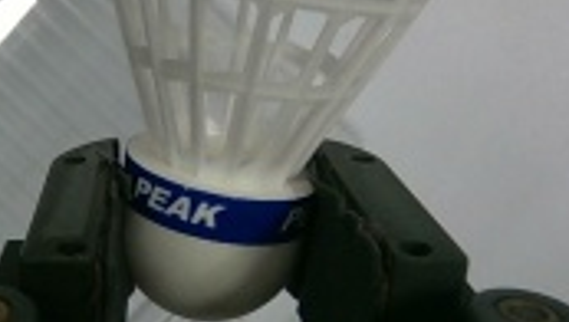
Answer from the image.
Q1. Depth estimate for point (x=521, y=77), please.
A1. around 29.9 cm

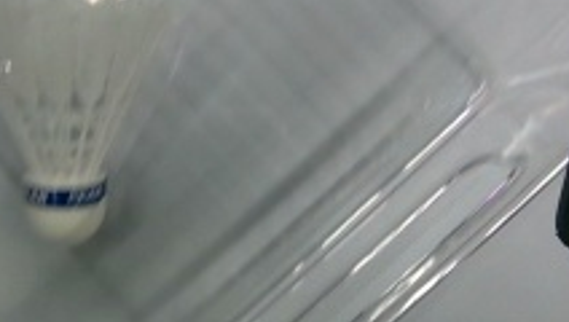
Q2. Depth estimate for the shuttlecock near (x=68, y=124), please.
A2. around 18.8 cm

